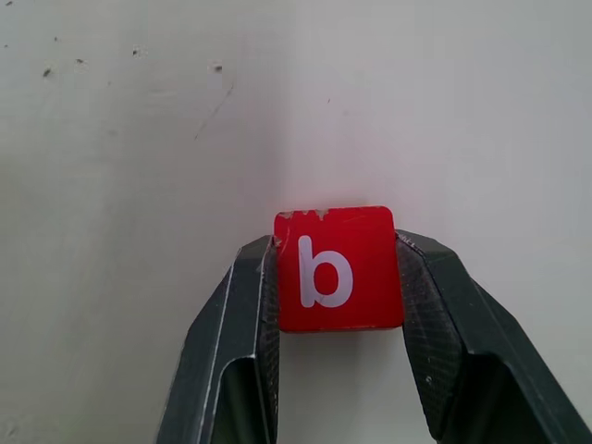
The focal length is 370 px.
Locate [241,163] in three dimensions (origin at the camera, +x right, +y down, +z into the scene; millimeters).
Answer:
(-15, -18, 112)

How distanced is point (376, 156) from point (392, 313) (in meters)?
0.05

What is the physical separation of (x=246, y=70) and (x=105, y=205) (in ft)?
0.20

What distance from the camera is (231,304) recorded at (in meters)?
0.07

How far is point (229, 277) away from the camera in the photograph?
0.246 ft

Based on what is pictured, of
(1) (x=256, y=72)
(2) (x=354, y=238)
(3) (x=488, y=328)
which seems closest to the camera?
(3) (x=488, y=328)

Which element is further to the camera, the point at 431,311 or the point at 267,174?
the point at 267,174

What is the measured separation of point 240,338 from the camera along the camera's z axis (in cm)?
6.2

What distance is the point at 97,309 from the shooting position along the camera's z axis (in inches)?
4.04

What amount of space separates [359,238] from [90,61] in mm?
102

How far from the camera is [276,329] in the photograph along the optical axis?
3.16 inches

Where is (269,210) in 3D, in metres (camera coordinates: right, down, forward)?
(-0.007, -0.003, 0.110)

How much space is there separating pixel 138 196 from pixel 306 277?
2.24 inches

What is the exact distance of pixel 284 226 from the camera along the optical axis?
9.5 cm

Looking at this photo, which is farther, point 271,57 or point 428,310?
point 271,57

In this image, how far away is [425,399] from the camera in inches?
2.86

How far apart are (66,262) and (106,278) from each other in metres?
0.01

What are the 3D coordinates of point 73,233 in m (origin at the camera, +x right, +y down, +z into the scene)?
(-0.064, 0.004, 0.106)

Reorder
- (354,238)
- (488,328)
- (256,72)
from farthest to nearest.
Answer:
(256,72) > (354,238) > (488,328)

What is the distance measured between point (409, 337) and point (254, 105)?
8.0 centimetres

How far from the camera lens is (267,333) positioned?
68 mm

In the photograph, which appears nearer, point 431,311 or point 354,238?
point 431,311

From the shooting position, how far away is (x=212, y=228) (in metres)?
0.11
